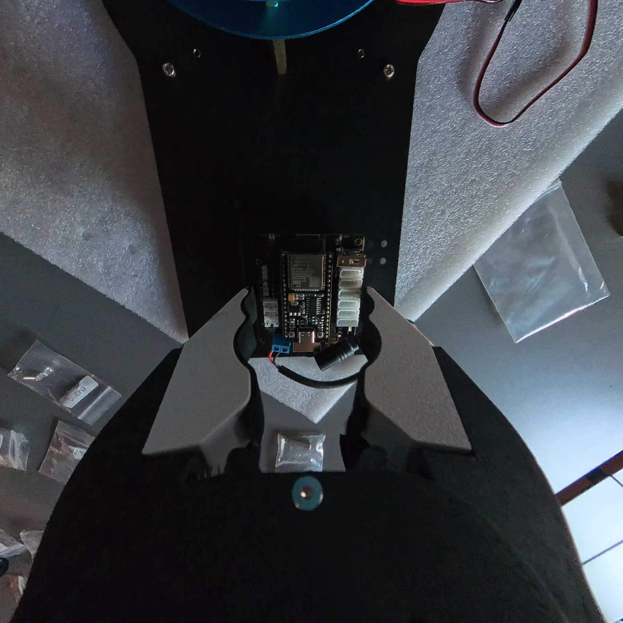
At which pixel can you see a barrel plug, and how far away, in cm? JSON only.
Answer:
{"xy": [337, 354], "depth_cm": 15.1}

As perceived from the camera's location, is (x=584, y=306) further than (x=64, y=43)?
Yes

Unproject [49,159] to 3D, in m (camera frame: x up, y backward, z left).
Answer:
(0.080, -0.138, 0.138)

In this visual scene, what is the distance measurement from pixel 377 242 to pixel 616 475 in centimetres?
30.9

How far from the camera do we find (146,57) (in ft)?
0.395

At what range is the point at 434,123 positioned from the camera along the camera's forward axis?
13.7cm

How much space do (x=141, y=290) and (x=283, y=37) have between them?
14.6 cm

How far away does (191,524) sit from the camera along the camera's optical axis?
0.151ft

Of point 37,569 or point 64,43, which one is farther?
point 64,43

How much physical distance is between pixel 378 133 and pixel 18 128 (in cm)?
18.4

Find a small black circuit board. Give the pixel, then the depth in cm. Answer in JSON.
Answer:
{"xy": [305, 286], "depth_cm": 13.5}

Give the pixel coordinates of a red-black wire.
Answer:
(476, 100)

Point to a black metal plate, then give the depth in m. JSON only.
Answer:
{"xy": [269, 152], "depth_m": 0.135}

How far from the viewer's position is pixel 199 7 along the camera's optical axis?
83 millimetres

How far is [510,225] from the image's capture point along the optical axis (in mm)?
156

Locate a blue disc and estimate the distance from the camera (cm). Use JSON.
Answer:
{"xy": [269, 17], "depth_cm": 8.5}

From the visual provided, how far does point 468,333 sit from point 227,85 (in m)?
0.202

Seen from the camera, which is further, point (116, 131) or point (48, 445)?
point (48, 445)

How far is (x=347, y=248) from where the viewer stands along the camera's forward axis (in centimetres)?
14.0

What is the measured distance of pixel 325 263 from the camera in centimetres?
13.3

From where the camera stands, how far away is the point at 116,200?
0.146 meters

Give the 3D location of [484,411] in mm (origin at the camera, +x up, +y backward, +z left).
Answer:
(-27, -70, -46)
